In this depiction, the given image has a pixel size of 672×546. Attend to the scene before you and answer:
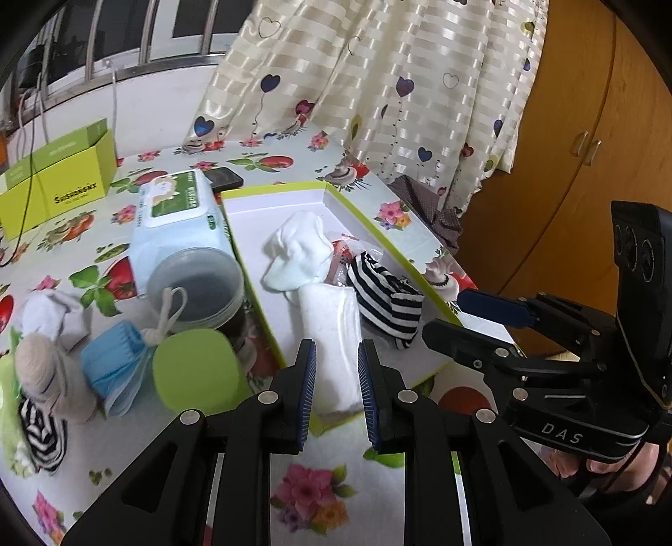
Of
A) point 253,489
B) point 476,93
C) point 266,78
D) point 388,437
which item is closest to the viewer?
point 253,489

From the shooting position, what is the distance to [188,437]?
5.6cm

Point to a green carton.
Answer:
(59,181)

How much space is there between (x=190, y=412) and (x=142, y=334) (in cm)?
8.2

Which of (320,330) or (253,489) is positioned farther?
(320,330)

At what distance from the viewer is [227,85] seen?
1.261 feet

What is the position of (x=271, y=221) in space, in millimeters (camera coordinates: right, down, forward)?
(-78, -76, 310)

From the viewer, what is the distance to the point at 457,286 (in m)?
0.295

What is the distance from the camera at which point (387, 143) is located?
2.288 ft

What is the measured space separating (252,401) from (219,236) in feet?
0.536

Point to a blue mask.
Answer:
[114,370]

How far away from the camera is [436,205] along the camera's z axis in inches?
26.02

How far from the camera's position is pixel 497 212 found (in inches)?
31.34

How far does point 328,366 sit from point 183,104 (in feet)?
1.911

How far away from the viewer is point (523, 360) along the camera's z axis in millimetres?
91

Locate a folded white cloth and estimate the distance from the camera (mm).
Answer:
(332,328), 190 mm

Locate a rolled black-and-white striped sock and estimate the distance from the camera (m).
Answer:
(384, 300), 0.216 m

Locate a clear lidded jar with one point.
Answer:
(195, 286)

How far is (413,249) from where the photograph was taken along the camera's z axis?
32.9 centimetres

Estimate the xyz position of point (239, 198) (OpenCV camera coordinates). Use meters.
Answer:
(-0.119, -0.105, 0.299)

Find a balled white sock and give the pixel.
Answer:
(298,252)

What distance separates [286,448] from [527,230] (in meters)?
0.984

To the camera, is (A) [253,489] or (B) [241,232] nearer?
(A) [253,489]
